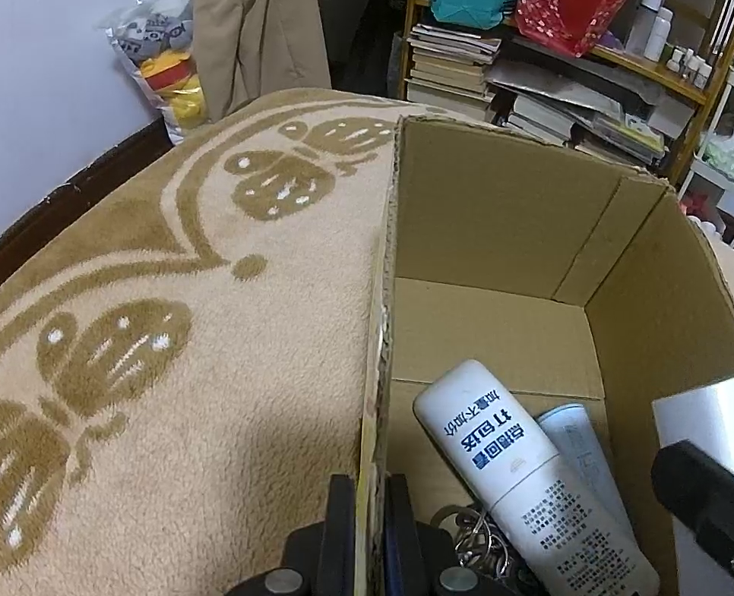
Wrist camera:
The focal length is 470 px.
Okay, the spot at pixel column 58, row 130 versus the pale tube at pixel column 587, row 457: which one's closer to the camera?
The closer one is the pale tube at pixel column 587, row 457.
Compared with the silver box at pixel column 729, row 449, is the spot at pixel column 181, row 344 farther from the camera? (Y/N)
Y
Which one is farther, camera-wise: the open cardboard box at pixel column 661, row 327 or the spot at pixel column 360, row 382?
The spot at pixel column 360, row 382 is further away.
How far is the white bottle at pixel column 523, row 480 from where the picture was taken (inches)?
About 6.6 in from the camera.
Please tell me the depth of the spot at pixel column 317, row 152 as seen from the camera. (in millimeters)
Maybe 398 mm.
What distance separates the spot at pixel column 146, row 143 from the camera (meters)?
Depth: 1.104 m.
